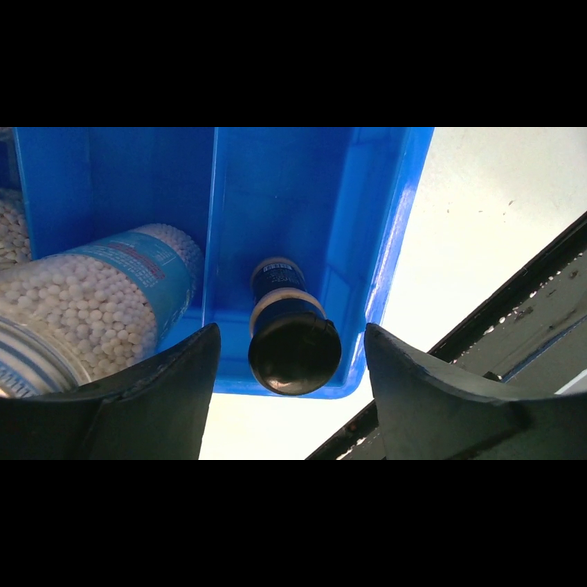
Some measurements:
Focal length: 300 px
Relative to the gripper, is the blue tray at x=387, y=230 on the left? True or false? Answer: false
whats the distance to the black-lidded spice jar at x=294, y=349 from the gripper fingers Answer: 2.9 cm
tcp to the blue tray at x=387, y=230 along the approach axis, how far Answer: 2.8 cm
